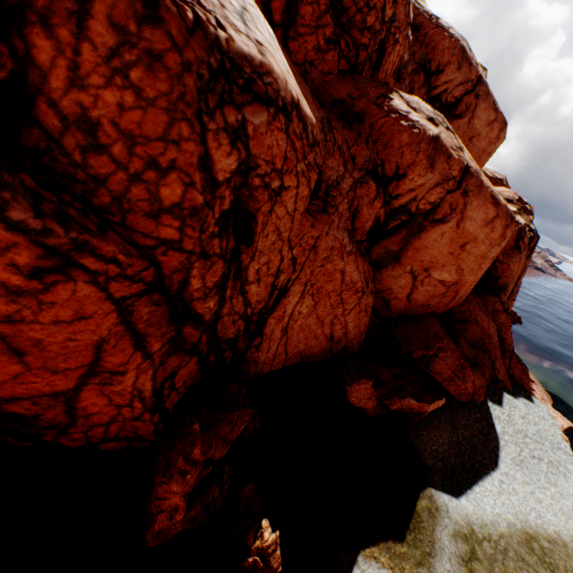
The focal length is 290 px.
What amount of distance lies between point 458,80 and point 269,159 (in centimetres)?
2689

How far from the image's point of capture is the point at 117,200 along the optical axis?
6074 mm

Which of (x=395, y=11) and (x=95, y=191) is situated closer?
(x=95, y=191)

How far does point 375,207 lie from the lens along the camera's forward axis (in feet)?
50.9

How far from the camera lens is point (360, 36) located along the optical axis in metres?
14.8

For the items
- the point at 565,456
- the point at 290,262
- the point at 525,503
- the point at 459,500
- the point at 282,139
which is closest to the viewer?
the point at 282,139

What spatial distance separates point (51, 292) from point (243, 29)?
7387 millimetres

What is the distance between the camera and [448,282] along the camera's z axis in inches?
813

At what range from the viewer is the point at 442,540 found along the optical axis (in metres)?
11.4

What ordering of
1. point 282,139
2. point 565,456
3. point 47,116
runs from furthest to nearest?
point 565,456 > point 282,139 > point 47,116

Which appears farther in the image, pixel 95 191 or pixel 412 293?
pixel 412 293

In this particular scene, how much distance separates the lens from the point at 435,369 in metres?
18.4

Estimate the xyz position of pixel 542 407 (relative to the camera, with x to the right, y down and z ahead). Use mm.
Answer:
(22012, 10447, 24672)

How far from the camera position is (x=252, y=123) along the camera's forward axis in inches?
273

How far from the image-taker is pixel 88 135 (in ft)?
18.2

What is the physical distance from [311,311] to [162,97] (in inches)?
398

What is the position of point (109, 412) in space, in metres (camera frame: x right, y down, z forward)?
(-4.93, 3.51, 7.99)

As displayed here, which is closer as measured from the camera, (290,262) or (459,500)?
(290,262)

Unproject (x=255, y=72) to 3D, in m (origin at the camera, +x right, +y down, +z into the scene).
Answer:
(-0.73, -5.07, 6.80)

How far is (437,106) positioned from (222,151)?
27.1 m

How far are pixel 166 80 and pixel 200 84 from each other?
648 mm

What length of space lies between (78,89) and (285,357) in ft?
39.0

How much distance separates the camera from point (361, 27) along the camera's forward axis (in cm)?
1462
